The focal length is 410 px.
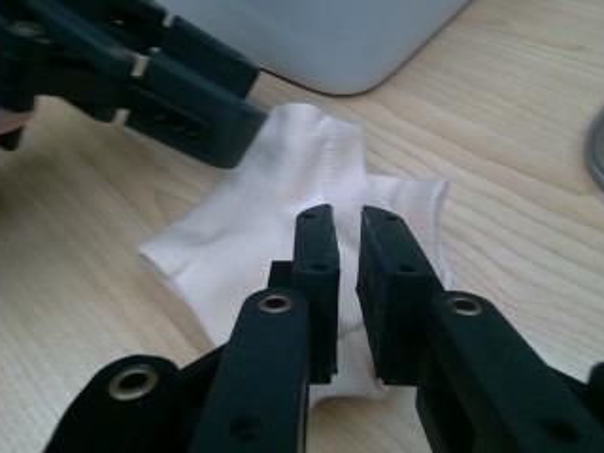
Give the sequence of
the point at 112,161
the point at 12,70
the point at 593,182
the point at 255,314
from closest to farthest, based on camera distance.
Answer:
the point at 255,314 → the point at 12,70 → the point at 593,182 → the point at 112,161

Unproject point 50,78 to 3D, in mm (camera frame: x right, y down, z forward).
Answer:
(-63, -37, 103)

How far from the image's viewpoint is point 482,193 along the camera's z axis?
174 mm

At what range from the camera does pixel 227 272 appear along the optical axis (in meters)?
0.114

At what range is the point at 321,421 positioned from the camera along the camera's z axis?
0.417ft

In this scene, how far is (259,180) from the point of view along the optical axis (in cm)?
12.5

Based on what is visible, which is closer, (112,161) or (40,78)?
(40,78)

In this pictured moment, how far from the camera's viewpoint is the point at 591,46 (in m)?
0.229

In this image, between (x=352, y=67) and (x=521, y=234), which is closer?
(x=521, y=234)

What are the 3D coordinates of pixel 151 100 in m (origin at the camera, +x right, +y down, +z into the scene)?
(-0.044, -0.037, 0.121)

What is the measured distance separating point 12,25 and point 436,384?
0.120 m

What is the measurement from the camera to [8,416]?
136 mm

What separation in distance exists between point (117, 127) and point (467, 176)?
0.579ft

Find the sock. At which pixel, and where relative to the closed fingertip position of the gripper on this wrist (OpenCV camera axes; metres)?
(272, 189), offset (-0.020, -0.017, 0.010)

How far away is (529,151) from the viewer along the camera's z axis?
0.608 feet

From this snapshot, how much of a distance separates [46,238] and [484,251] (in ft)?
0.597

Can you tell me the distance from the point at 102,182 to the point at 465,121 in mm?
177

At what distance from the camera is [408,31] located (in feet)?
0.680
